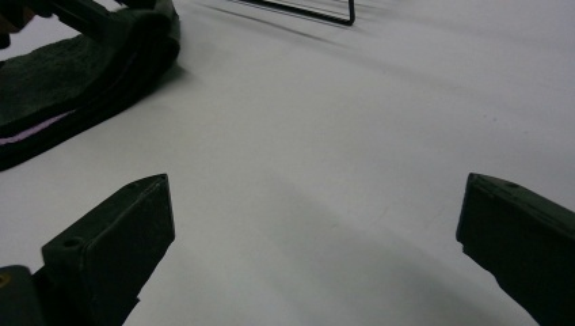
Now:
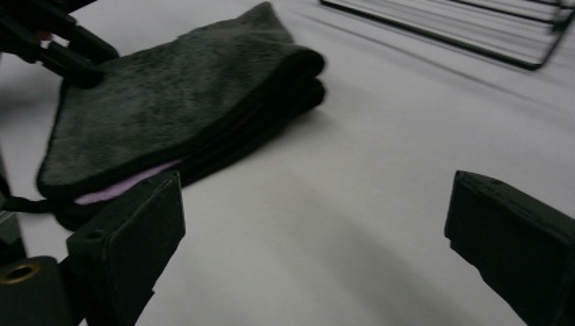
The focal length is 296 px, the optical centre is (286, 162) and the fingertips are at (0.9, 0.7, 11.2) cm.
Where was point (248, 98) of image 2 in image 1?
[119, 57]
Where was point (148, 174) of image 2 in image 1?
[49, 123]
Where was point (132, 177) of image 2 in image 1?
[36, 125]
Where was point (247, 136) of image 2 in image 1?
[126, 89]
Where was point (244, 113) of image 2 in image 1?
[120, 70]
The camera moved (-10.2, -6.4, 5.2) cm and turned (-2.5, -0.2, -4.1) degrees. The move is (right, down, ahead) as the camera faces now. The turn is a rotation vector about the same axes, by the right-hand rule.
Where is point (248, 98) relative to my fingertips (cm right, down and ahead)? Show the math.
In image 1: (119, 57)
Lens distortion: small
Without the rotation = (119, 57) rotated by (2.5, 0.2, 4.1) degrees = (126, 31)
Disparity in x = 126 - 248 = -122 px
Pixels from centre = 126 - 286 = -160 px
Depth = (focal length * move right - pixels from centre * move ahead) / disparity = (296 * (-10.2) - (-160) * 5.2) / (-122) = (-3019.2 - (-832)) / (-122) = -2187.2 / (-122) = 17.9 cm
Right of the camera = (x - centre x) * depth / focal length = (248 - 286) * 17.9 / 296 = -2.3 cm
Down from the camera = (y - centre y) * depth / focal length = (98 - 162) * 17.9 / 296 = -3.9 cm
From the fingertips = (right, down, depth) - fingertips = (-2.3, -3.9, 17.9) - (0.9, 0.7, 11.2) = (-3.2, -4.6, 6.7) cm
Between the fingers? no
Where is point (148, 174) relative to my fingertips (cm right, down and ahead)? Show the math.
In image 1: (49, 123)
Lens distortion: small
Without the rotation = (49, 123) rotated by (2.5, 0.2, 4.1) degrees = (53, 93)
Disparity in x = 53 - 148 = -95 px
Pixels from centre = 53 - 286 = -233 px
Depth = (focal length * move right - pixels from centre * move ahead) / disparity = (296 * (-10.2) - (-233) * 5.2) / (-95) = (-3019.2 - (-1211.6)) / (-95) = -1807.6 / (-95) = 19.0 cm
Right of the camera = (x - centre x) * depth / focal length = (148 - 286) * 19.0 / 296 = -8.9 cm
Down from the camera = (y - centre y) * depth / focal length = (174 - 162) * 19.0 / 296 = 0.8 cm
From the fingertips = (right, down, depth) - fingertips = (-8.9, 0.8, 19.0) - (0.9, 0.7, 11.2) = (-9.8, 0.1, 7.8) cm
Between the fingers? no
